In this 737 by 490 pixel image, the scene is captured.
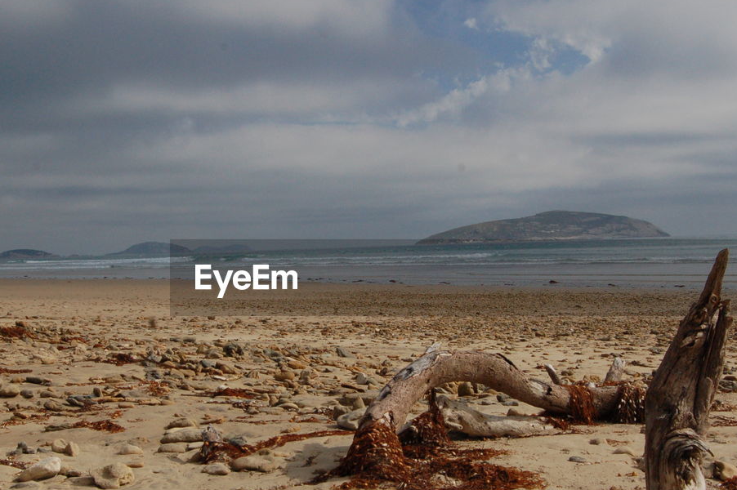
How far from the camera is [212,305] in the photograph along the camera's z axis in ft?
71.5

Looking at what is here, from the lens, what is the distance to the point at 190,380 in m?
8.22

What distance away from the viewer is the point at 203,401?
281 inches

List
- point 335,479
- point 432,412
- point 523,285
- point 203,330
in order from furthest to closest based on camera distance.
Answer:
1. point 523,285
2. point 203,330
3. point 432,412
4. point 335,479

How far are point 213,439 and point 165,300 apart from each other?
63.1 ft

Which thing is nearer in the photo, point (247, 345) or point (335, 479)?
point (335, 479)

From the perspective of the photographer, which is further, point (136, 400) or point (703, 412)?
point (136, 400)

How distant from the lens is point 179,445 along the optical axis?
5.25 m

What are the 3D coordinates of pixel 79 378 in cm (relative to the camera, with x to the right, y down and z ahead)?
(-365, 169, 791)

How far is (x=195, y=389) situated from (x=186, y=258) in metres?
66.0

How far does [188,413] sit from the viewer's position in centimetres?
654

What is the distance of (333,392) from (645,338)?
26.1 ft

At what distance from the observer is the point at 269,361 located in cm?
970

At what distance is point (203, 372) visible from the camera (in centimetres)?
862

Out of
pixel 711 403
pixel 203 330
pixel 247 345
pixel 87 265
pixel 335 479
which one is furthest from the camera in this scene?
pixel 87 265

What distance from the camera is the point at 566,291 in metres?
24.8

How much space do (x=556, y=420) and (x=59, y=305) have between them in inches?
728

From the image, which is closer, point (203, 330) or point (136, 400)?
point (136, 400)

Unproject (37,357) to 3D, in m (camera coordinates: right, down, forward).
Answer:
(-4.71, 1.60, 8.90)

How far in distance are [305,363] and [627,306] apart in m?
13.2

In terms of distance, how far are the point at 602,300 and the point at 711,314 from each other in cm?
1883

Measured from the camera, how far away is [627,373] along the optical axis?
9078 mm

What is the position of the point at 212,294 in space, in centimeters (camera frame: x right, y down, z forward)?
(-686, 218, 2794)
